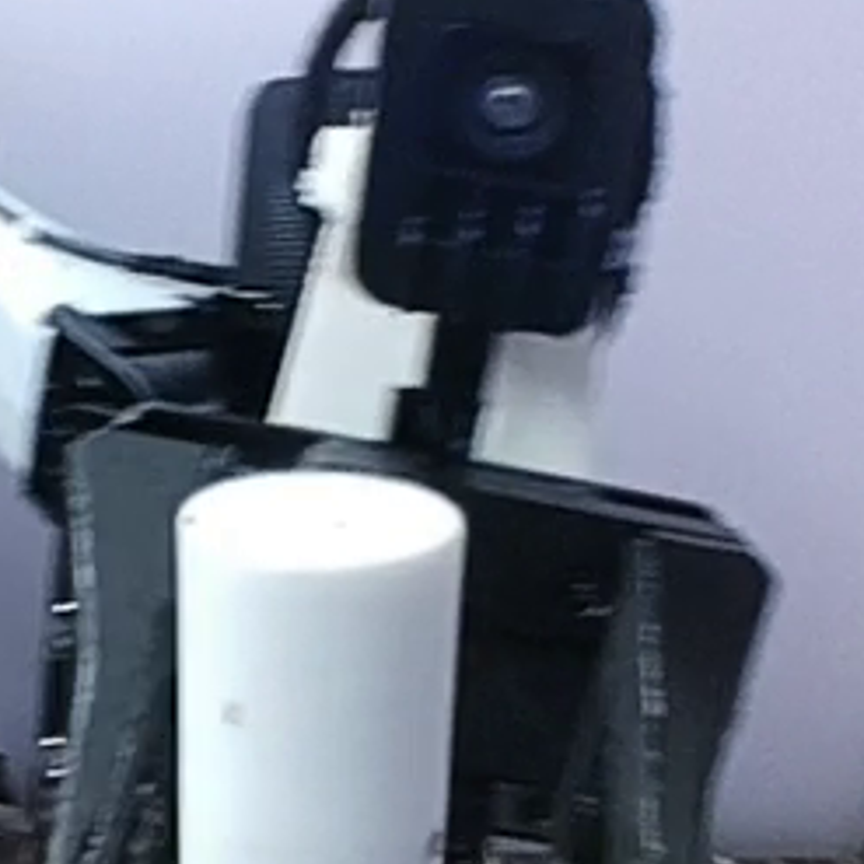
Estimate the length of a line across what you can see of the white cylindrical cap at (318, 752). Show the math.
Real span: about 1.5 cm
Endpoints: (180, 752), (449, 752)
Span in the image = 449 - 180 = 269 px
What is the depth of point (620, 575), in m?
0.162
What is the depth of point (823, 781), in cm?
88.2
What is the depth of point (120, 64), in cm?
66.5
